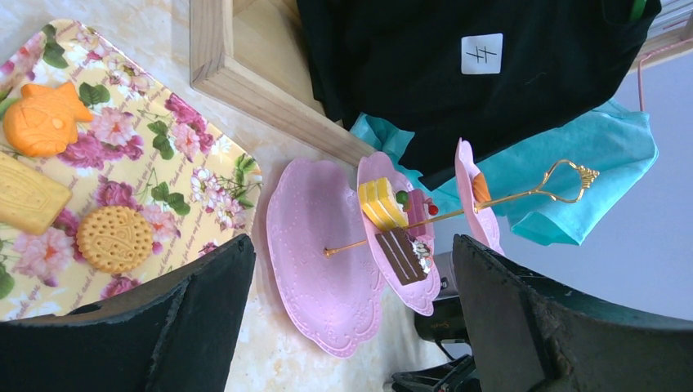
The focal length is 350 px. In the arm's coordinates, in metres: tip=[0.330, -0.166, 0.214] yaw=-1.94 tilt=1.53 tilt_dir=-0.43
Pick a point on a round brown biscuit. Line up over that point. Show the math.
Round brown biscuit: at (114, 232)
Where the gripper would land: (115, 318)
Error right in the picture ≈ -0.029 m
Error up in the picture ≈ 0.050 m
Picture right, in the arm's axes = (cos(yaw), sin(yaw)) = (cos(-1.94), sin(-1.94)) = (-0.361, -0.933)
Picture up, in the arm's axes = (-sin(yaw), cos(yaw)) = (0.933, -0.361)
Move = error right × picture right + error up × picture up = -0.029 × (-0.361, -0.933) + 0.050 × (0.933, -0.361) = (0.057, 0.009) m
Target = tip + move = (0.330, -0.166) + (0.057, 0.009) = (0.387, -0.157) m
Distance to move = √(0.057² + 0.009²) = 0.058 m
Already lined up (within 0.02 m)? 0.058 ≥ 0.02, so no
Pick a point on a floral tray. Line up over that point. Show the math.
Floral tray: at (150, 161)
Where the gripper would land: (115, 318)
Error right in the picture ≈ -0.023 m (measured parallel to the ground, though from here the point appears right of the landing spot)
Error up in the picture ≈ 0.124 m
Picture right, in the arm's axes = (cos(yaw), sin(yaw)) = (cos(-1.94), sin(-1.94)) = (-0.361, -0.933)
Picture up, in the arm's axes = (-sin(yaw), cos(yaw)) = (0.933, -0.361)
Move = error right × picture right + error up × picture up = -0.023 × (-0.361, -0.933) + 0.124 × (0.933, -0.361) = (0.124, -0.023) m
Target = tip + move = (0.330, -0.166) + (0.124, -0.023) = (0.454, -0.189) m
Distance to move = √(0.124² + (-0.023)²) = 0.126 m
Already lined up (within 0.02 m)? 0.126 ≥ 0.02, so no
